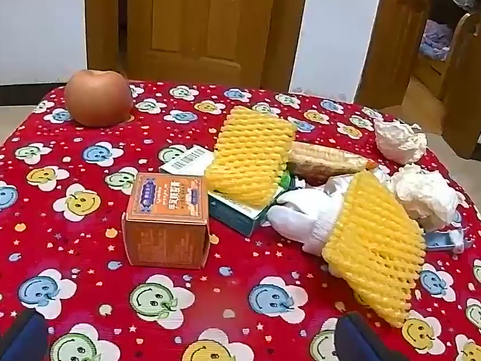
Query: If the apple were nudged away from the picture's centre line, which way would it travel, left or right?
Result: left
Query: Suppose each object is pasted where the other one was. Is the apple now to the left or right of the bread-like wrapper?
Result: right
Query: Would rotating the camera to the right push the orange box at (168, 220) further from the centre of view?
Result: yes
Query: Drag the orange box at (168, 220) horizontally toward the nearest side edge of the frame. Which of its sides is at the back, right or left?
Result: right
Query: Hooking the bread-like wrapper and towing it rightward across the picture would take it which way, away from the centre or toward the centre?
Result: away from the centre
